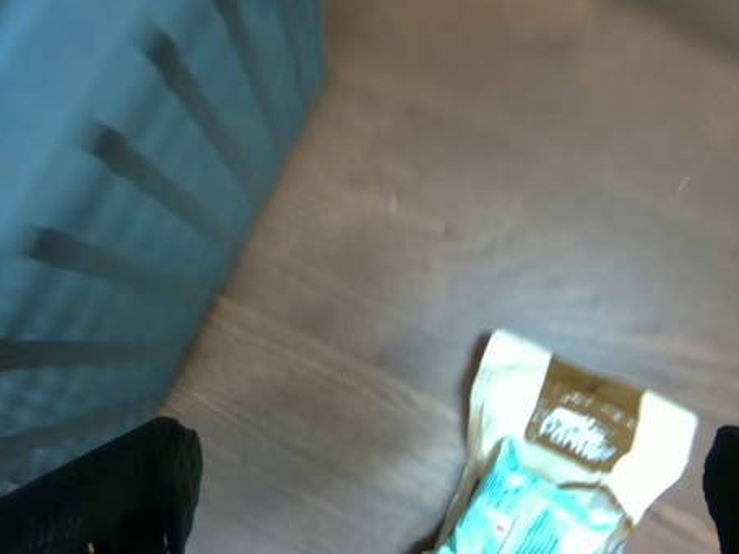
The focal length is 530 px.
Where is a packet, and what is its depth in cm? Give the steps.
Pixel: (580, 439)
Endpoints: (469, 442), (662, 490)
Apparent span = sqrt((662 - 469)^2 + (490 - 442)^2) = 199 px
Physical span: about 13.5 cm
Depth = focal length * physical span / apparent span = 530 * 13.5 / 199 = 36.0 cm
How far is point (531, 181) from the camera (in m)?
0.429
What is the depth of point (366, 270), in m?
0.402
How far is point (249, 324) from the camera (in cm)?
38.7
